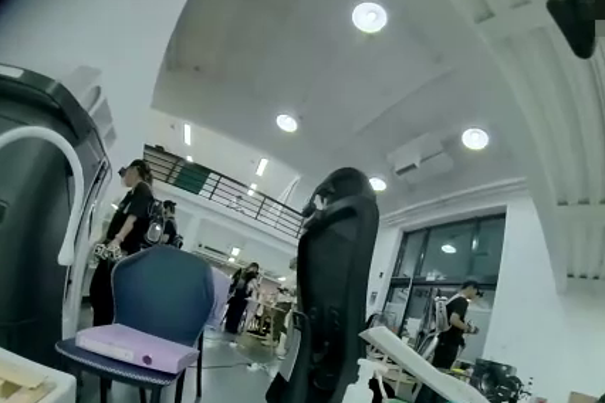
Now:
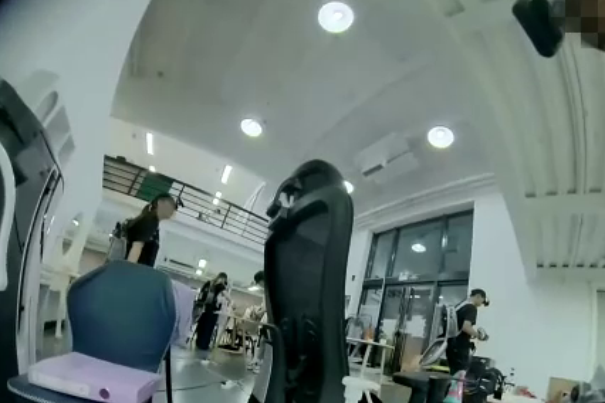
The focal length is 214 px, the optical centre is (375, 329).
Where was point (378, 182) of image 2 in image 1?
[411, 181]
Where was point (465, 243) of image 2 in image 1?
[495, 247]
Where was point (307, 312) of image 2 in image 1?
[333, 304]
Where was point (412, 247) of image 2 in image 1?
[442, 248]
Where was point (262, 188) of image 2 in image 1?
[296, 181]
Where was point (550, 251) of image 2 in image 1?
[580, 262]
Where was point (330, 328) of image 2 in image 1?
[352, 319]
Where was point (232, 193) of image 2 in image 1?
[267, 186]
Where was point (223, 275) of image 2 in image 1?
[255, 265]
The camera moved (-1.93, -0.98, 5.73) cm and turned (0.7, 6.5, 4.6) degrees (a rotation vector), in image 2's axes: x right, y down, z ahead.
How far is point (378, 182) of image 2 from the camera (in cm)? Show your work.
Same point in image 1: (411, 181)
Lens distortion: too large to triangulate
Estimated depth ≈ 470.8 cm
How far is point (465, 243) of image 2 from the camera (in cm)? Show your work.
Same point in image 1: (495, 247)
Lens distortion: too large to triangulate
Estimated depth ≈ 436.9 cm
